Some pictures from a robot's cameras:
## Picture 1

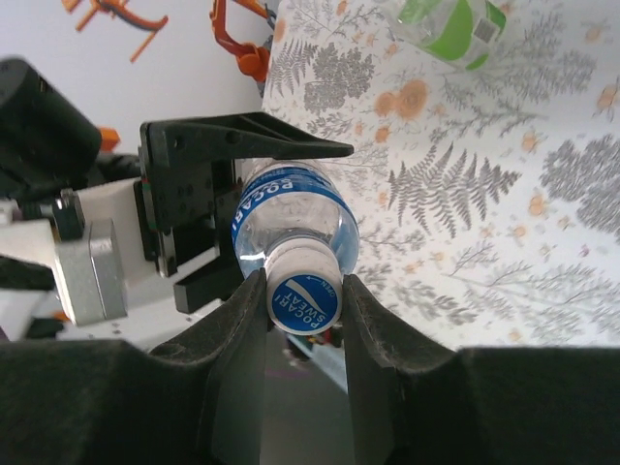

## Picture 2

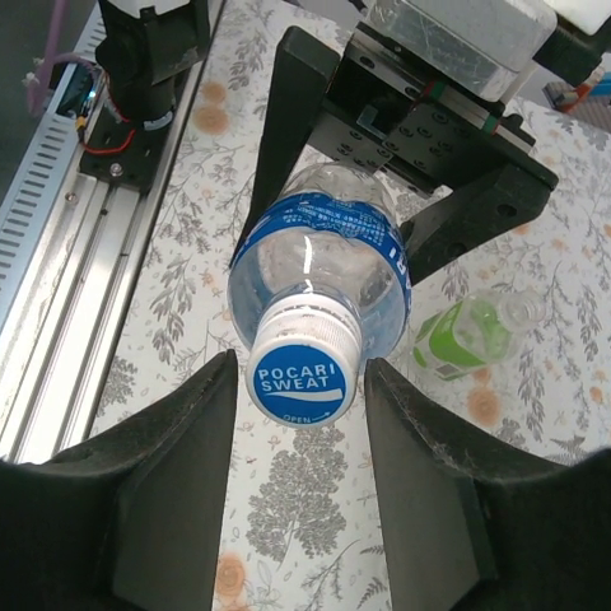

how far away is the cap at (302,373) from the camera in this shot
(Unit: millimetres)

128 millimetres.

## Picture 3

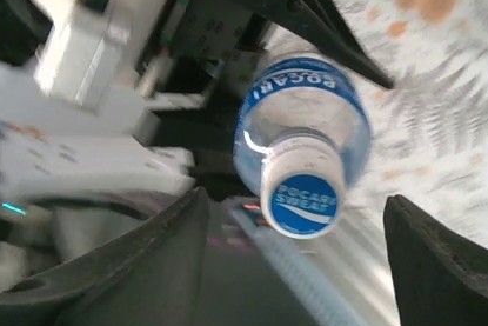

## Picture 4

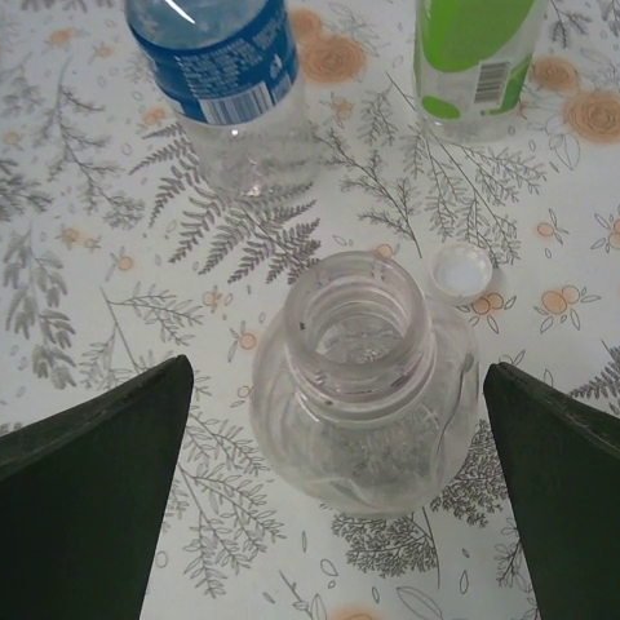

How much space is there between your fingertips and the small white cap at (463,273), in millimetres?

138 millimetres.

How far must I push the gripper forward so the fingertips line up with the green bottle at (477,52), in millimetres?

164 millimetres.

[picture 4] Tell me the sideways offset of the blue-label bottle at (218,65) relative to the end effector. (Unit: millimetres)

48 millimetres left.

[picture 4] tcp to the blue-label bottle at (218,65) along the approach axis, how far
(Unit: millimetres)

119 millimetres.

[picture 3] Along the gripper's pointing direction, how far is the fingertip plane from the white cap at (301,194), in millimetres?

7 millimetres.

